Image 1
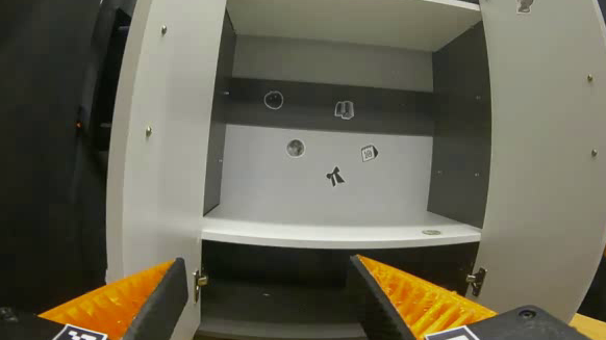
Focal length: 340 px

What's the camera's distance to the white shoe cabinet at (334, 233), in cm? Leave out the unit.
50.5

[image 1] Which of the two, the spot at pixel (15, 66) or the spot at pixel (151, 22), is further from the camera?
spot at pixel (15, 66)

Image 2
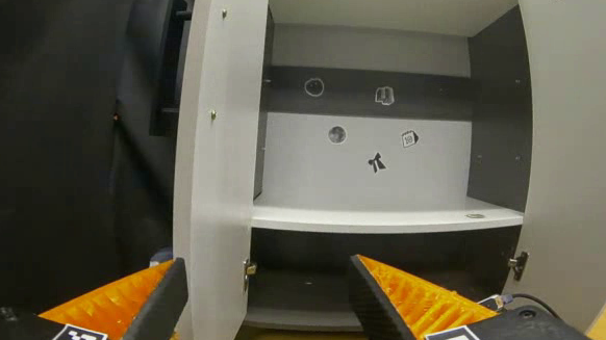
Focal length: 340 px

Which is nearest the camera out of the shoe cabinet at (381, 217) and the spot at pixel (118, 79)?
shoe cabinet at (381, 217)

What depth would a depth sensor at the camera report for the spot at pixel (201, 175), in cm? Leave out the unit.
23.3

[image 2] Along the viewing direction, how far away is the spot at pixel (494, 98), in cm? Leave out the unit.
60.5

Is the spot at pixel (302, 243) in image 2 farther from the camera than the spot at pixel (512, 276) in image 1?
Yes.

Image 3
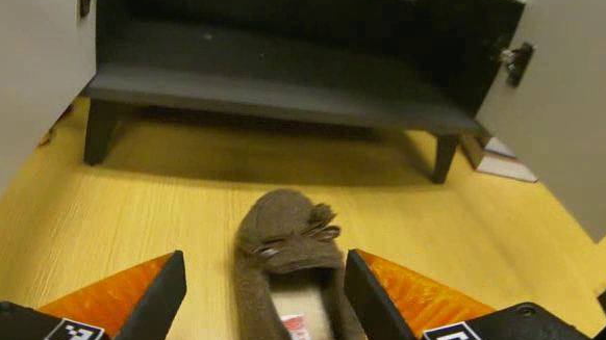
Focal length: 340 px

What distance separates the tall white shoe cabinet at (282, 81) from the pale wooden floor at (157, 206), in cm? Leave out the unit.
20.3

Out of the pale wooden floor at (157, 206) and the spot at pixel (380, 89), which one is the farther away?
spot at pixel (380, 89)

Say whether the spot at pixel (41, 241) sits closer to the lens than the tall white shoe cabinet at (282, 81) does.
Yes.

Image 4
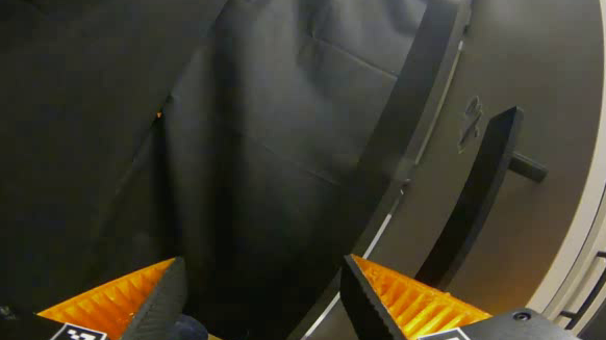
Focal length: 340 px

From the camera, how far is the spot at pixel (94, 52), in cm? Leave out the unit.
49.3

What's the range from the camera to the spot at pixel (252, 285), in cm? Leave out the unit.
81.3

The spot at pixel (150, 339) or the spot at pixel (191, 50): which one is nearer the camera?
spot at pixel (150, 339)

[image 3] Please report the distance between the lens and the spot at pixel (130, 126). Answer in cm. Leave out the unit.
40.3

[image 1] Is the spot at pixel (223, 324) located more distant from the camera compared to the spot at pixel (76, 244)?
No.

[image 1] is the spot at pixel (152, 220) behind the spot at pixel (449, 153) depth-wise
No.

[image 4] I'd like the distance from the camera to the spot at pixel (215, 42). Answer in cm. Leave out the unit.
77.7

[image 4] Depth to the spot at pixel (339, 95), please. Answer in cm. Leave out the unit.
85.6

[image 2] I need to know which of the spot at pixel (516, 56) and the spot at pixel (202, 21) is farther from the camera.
spot at pixel (516, 56)

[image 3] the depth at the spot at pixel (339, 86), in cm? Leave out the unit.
37.5

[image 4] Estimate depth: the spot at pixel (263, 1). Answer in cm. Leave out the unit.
82.3

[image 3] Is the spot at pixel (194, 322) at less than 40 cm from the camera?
Yes.

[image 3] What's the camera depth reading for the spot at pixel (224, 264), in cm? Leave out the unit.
28.9

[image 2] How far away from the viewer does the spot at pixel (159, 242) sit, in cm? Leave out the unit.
90.8

